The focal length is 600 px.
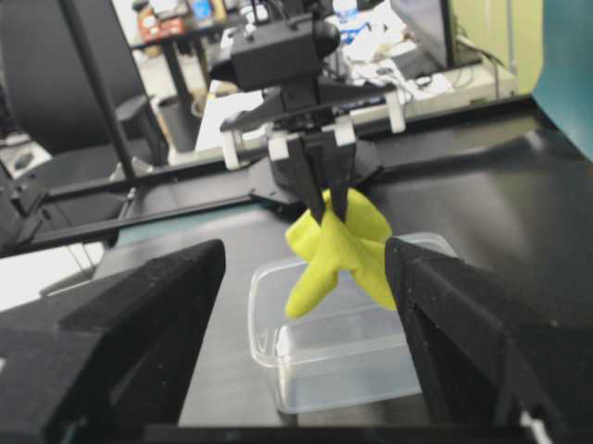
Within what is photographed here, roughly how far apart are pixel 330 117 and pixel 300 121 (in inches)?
0.99

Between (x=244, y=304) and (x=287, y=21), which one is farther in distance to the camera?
(x=244, y=304)

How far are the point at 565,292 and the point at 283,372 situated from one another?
0.949 ft

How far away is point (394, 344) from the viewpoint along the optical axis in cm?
46.1

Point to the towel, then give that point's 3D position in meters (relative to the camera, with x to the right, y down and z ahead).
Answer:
(337, 251), at (0.033, 0.016, 0.453)

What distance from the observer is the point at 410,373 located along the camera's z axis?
496 mm

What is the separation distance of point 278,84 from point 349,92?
0.059 metres

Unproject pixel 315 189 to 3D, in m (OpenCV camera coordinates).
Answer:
(0.018, -0.033, 0.483)

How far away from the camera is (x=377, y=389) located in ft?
1.644

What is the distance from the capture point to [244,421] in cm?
53.6

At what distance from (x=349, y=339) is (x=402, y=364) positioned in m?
0.092

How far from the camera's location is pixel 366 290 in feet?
1.500

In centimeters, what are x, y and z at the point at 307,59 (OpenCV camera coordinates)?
(1.0, -12.6, 44.3)

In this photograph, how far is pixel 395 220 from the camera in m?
0.718

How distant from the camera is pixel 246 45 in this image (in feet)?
1.449

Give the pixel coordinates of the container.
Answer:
(278,356)

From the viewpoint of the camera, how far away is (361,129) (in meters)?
0.958
